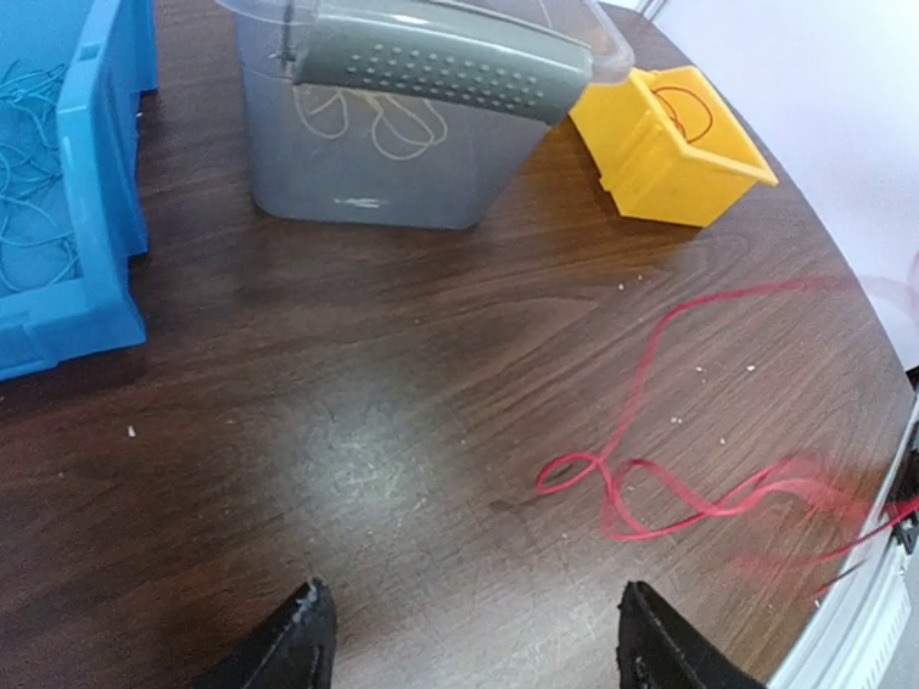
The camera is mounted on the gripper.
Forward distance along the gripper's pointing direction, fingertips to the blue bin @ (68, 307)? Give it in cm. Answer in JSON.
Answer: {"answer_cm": 5.5}
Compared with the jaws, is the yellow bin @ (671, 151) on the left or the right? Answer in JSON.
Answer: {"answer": "right"}
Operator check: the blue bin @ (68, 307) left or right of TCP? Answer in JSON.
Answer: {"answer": "left"}
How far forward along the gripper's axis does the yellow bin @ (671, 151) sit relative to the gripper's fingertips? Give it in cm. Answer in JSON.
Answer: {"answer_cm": 23.5}
